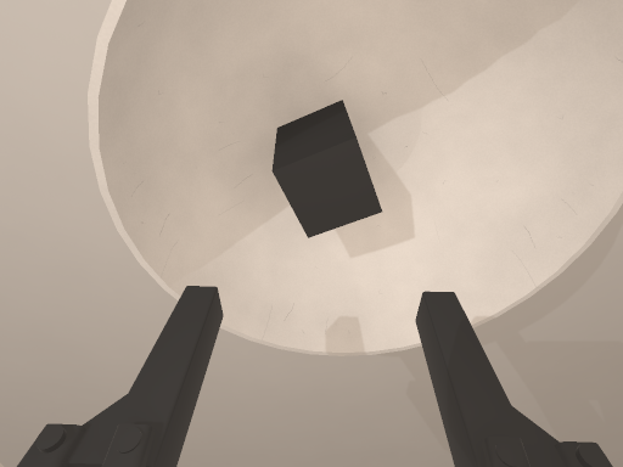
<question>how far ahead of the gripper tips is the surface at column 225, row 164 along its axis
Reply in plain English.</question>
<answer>I'd say 9.8 cm.</answer>
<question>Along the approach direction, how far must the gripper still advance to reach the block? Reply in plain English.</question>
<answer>Still 6.3 cm.</answer>
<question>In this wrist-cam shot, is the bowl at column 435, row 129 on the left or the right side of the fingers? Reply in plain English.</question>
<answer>Should be right.</answer>
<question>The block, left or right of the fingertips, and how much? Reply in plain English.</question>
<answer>Estimate: 0.1 cm right.</answer>
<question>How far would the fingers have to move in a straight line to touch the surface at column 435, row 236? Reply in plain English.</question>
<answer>Roughly 12.6 cm.</answer>
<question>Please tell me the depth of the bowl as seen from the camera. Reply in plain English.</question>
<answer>Somewhere near 19.2 cm.</answer>
